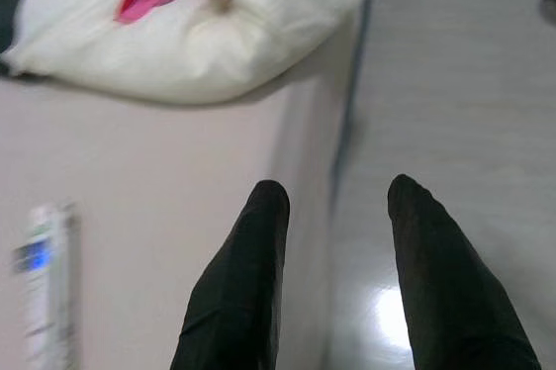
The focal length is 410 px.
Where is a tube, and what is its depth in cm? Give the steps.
Location: (47, 292)
Edge pixels: (26, 294), (79, 294)
Apparent size = 79 - 26 = 53 px
Real size ≈ 4.5 cm
Distance = focal length * real size / apparent size = 410 * 4.5 / 53 = 34.8 cm
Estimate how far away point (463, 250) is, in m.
0.072
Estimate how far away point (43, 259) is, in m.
0.338
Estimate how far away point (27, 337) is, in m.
0.311
